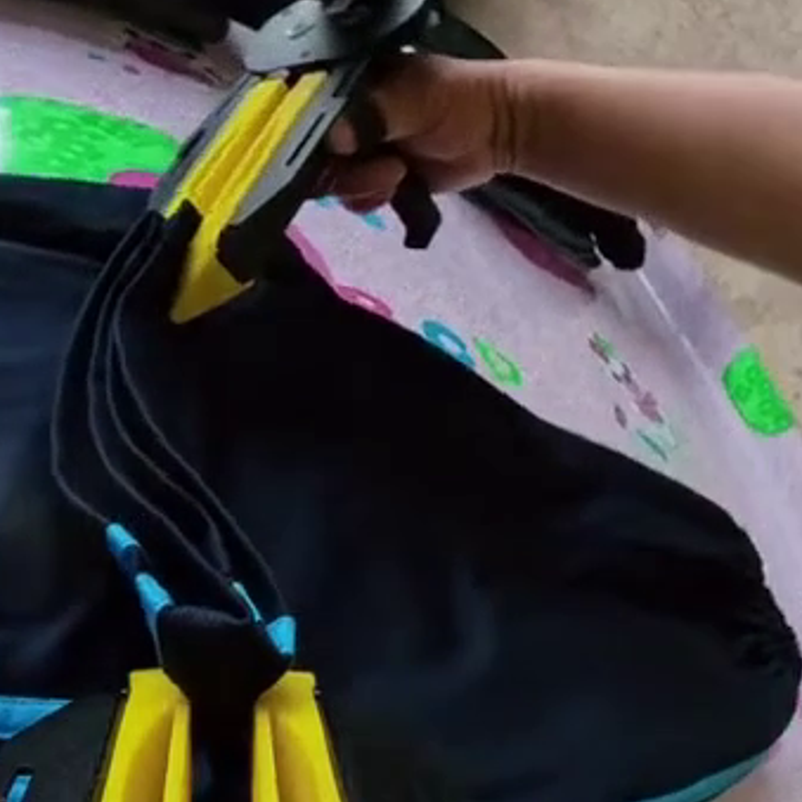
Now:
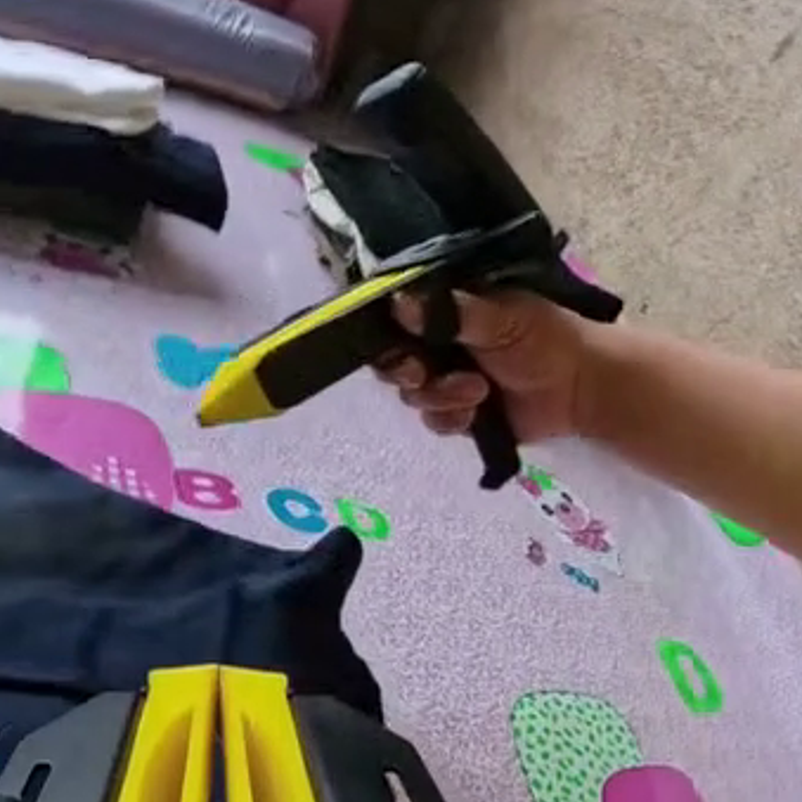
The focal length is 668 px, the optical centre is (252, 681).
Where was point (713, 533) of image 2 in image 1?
[733, 418]
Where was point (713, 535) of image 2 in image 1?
[733, 420]
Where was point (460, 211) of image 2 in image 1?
moved
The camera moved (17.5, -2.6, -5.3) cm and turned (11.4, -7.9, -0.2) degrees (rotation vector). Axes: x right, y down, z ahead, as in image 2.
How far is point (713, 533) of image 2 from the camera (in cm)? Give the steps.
Same point in image 1: (733, 418)
Lens distortion: too large to triangulate
Depth ≈ 83.4 cm
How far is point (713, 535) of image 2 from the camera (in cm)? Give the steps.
Same point in image 1: (733, 420)
Lens distortion: too large to triangulate
Depth ≈ 83.4 cm
